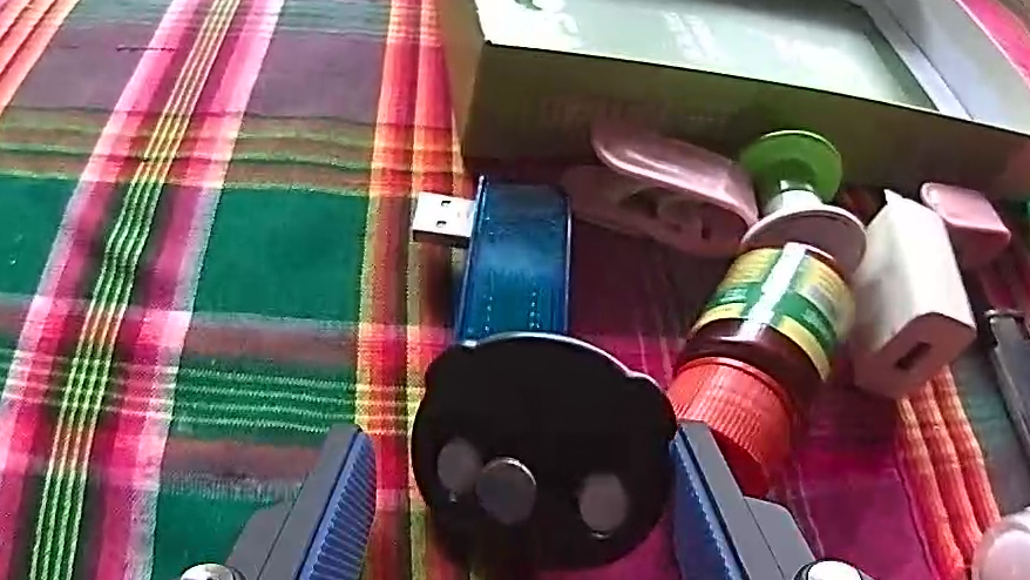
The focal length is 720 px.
If you cropped inward from the left edge of this photo, which would be cut off first, the red-capped bottle at pixel (765,350) or the round black disc?
Answer:
the round black disc
If the round black disc and the red-capped bottle at pixel (765,350) got mixed up and traded places, where would the round black disc sit relative to the red-capped bottle at pixel (765,350) afterward, right or left?
Answer:
right
Which of the red-capped bottle at pixel (765,350) or the round black disc survives longer if the picture is cropped downward from its top?
Answer:
the round black disc
Cropping slivers off the image's lower edge, which object is lost sooner, the round black disc or the red-capped bottle at pixel (765,350)?
Answer:
the round black disc
